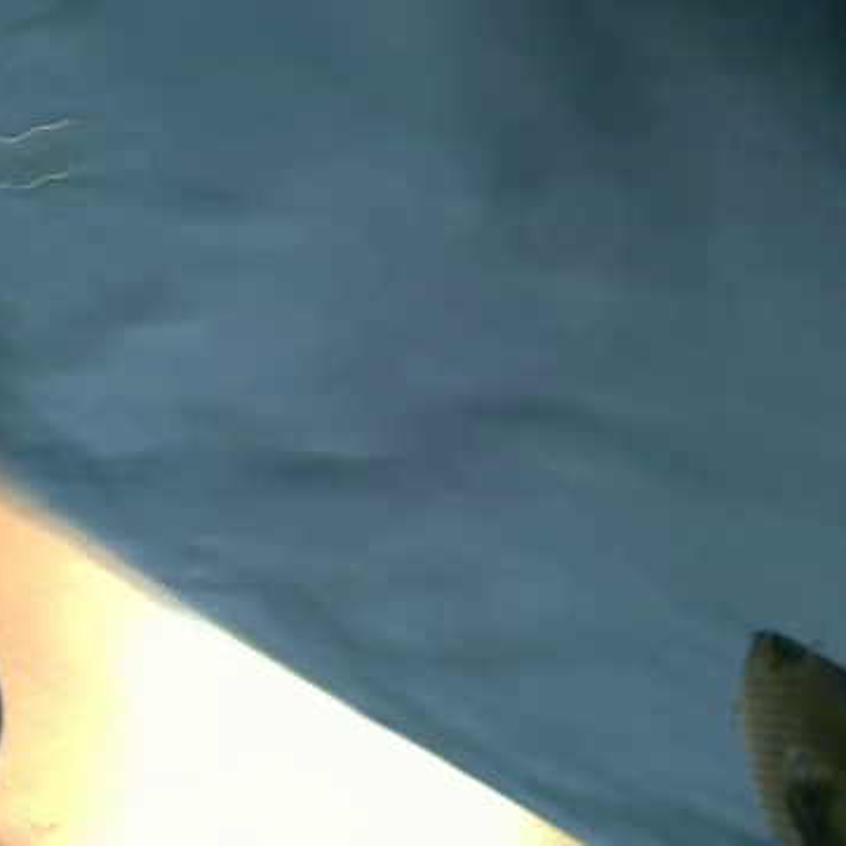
> In the approach direction, what's the distance between the fingertips and the navy fabric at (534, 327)? Measure in cm. Number only.
13.8
> Check: the navy fabric lies to the left of the end effector?
no
